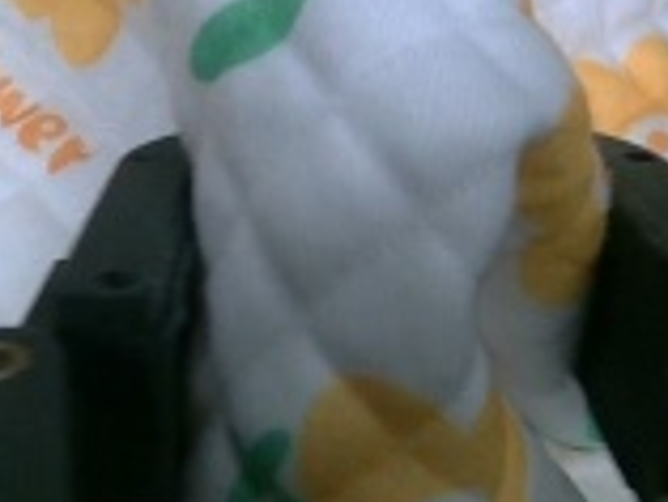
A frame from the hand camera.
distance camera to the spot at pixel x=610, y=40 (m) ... 0.13
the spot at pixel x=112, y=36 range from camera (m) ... 0.10
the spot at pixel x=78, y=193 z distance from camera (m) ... 0.10
